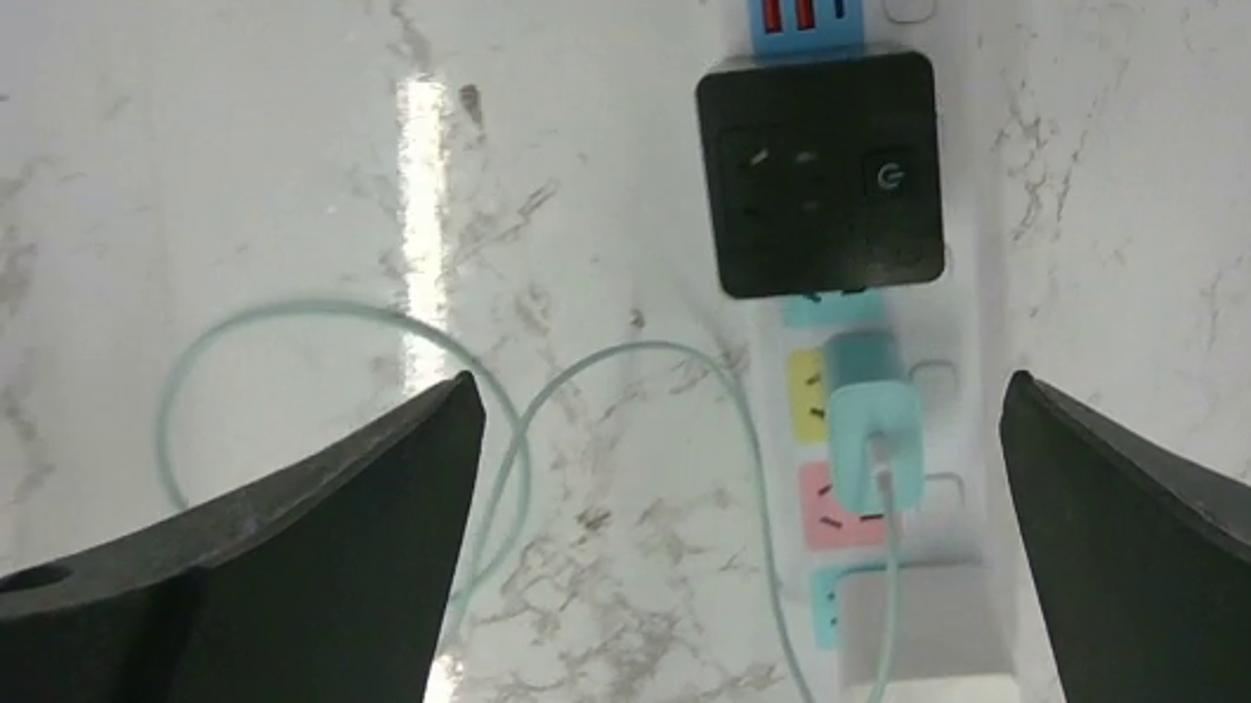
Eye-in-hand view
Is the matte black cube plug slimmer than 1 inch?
no
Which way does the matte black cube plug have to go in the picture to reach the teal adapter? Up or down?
down
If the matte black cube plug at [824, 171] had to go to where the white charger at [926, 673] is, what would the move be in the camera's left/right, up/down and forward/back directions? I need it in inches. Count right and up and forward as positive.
[1.4, -5.8, 1.9]
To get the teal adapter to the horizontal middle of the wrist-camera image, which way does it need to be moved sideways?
left
